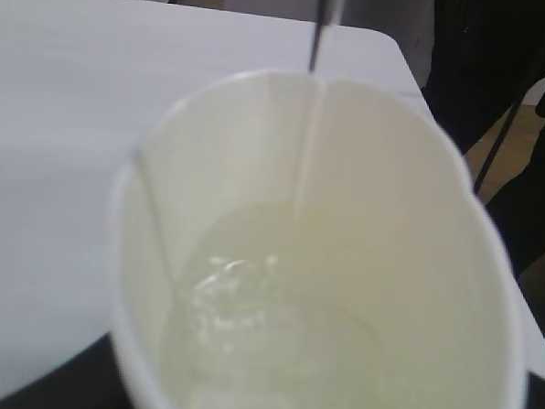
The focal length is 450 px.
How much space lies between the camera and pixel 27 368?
0.531 feet

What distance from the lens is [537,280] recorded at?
1.133 meters

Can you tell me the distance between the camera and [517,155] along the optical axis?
143.9 centimetres

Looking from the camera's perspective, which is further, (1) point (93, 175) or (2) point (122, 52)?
(2) point (122, 52)

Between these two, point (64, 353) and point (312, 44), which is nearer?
point (64, 353)

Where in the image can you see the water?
(261, 349)

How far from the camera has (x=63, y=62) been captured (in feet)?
1.053

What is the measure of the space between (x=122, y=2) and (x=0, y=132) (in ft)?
0.719

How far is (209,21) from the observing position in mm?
408

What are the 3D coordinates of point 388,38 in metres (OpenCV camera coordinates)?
(0.111, -0.159, 0.426)

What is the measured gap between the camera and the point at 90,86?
0.990 feet

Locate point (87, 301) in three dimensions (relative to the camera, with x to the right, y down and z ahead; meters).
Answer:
(-0.074, 0.039, 0.184)

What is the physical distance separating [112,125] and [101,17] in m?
0.167

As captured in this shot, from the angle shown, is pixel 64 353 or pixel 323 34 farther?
pixel 323 34

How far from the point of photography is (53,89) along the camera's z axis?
0.966ft

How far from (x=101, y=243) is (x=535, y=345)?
0.192m

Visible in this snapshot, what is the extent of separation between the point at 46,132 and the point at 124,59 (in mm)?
104

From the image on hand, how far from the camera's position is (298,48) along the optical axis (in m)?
0.386
